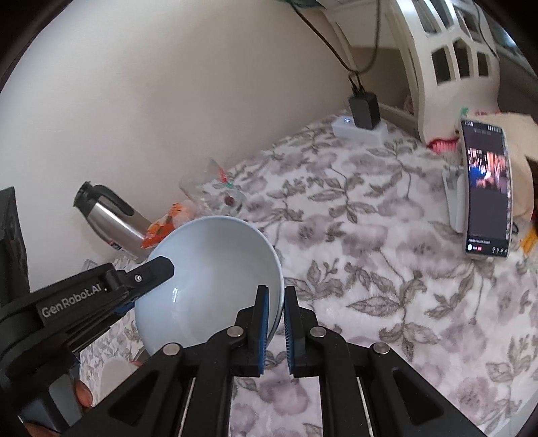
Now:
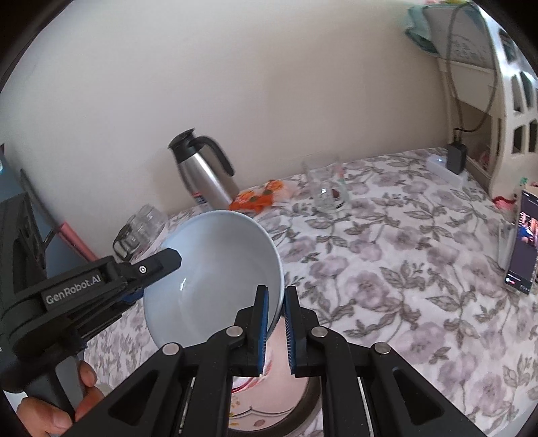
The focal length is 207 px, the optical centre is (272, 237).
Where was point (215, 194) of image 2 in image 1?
[128, 235]
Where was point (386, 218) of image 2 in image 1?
[287, 212]
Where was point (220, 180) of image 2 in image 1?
[126, 221]
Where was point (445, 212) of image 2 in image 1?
[361, 181]
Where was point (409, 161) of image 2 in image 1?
[314, 134]
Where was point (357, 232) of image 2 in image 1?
hidden
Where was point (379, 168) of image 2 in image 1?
[279, 154]
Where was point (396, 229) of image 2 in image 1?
[297, 223]
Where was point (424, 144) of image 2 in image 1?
[334, 108]
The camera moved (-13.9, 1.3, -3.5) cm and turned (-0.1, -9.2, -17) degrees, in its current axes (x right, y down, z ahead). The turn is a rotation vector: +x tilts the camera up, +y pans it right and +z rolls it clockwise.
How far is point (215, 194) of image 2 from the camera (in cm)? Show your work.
Same point in image 1: (128, 235)
Lens distortion: too large to triangulate
Depth ≈ 53.6 cm
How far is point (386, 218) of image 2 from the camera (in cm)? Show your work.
Same point in image 1: (287, 212)
Lens distortion: too large to triangulate
Depth ≈ 36.4 cm
